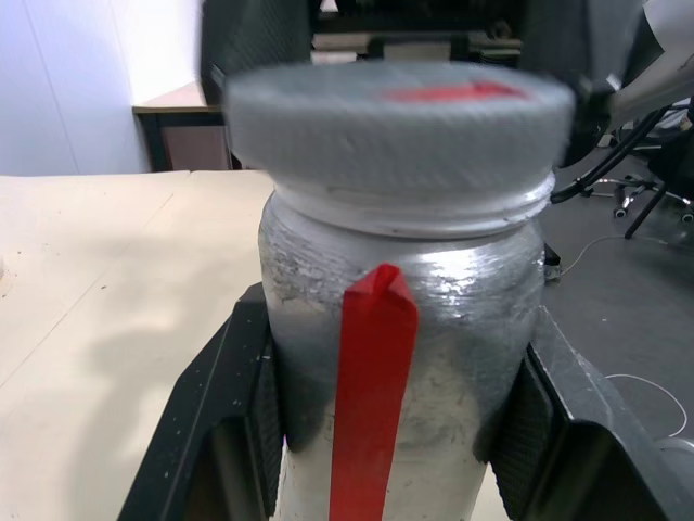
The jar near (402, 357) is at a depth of 5.7 cm.
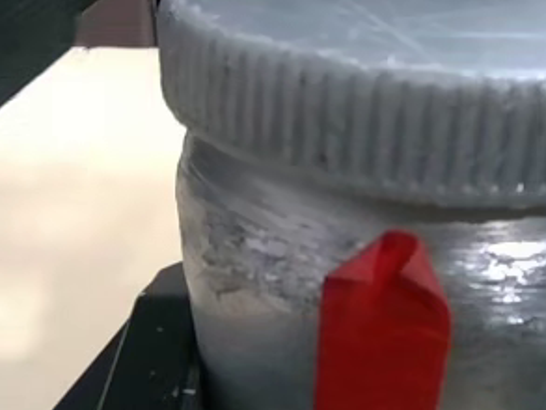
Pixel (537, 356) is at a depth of 5.6 cm.
